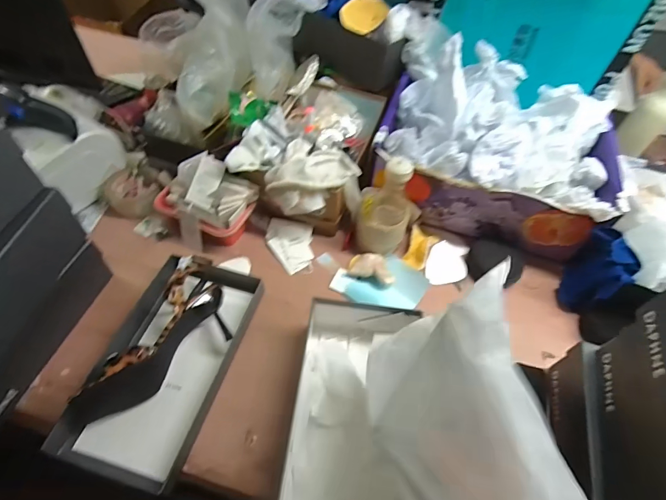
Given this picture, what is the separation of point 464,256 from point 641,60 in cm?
79.6

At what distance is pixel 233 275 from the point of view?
59.5cm

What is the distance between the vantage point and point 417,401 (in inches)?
14.13

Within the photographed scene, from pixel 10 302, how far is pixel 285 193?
0.384 meters

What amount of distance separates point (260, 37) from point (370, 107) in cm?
25.2

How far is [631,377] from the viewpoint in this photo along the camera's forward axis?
40.9 cm

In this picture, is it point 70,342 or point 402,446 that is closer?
point 402,446

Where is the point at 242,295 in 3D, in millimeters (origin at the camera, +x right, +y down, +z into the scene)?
(-142, 71, 595)

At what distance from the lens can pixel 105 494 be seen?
976 mm

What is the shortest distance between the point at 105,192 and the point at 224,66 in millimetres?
321

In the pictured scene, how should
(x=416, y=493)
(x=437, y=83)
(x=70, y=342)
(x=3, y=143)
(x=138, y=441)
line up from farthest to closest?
(x=437, y=83), (x=70, y=342), (x=138, y=441), (x=3, y=143), (x=416, y=493)

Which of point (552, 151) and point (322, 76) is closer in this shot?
point (552, 151)

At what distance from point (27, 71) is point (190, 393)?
2.389 ft

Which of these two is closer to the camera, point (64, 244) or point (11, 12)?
point (64, 244)

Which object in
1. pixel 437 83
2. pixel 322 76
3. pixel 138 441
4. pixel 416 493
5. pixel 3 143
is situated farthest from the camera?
pixel 322 76

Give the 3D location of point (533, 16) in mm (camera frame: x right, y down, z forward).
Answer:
(341, -396, 646)

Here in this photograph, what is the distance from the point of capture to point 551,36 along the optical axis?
2.155ft

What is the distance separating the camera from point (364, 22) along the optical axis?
30.11 inches

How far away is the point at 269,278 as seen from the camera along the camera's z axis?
25.49 inches

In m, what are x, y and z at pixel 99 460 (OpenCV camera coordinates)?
(-0.303, 0.273, 0.493)

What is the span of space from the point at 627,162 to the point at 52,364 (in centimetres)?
102.8

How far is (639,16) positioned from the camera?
1.953 ft

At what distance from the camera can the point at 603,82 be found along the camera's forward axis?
68.2 centimetres
